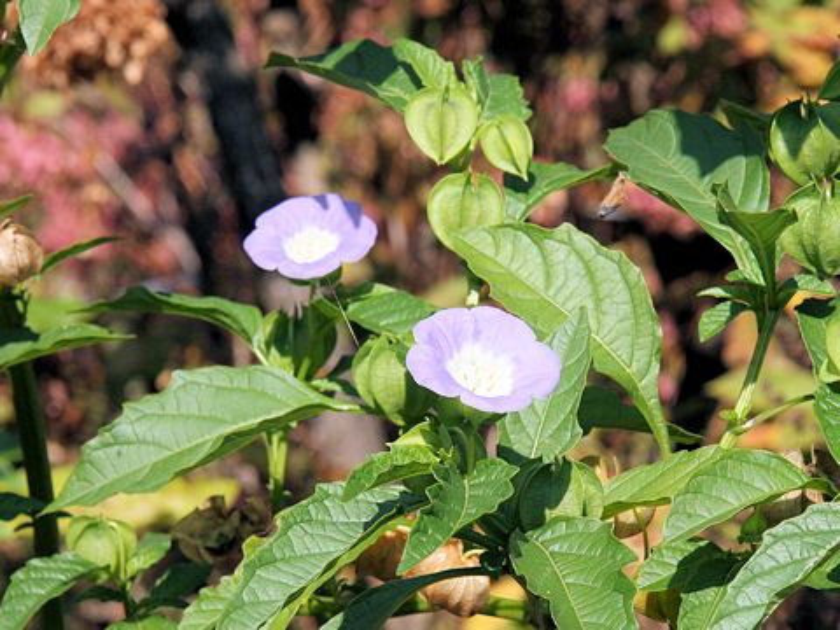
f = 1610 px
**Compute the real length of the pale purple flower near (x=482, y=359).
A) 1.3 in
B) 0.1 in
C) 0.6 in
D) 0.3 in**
A) 1.3 in

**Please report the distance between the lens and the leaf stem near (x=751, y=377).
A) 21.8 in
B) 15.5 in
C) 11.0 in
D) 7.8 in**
B) 15.5 in

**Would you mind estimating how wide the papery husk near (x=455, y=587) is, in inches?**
0.7 in.

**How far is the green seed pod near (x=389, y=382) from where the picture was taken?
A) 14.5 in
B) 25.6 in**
A) 14.5 in

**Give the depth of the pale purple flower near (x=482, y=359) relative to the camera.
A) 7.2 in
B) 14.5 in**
B) 14.5 in

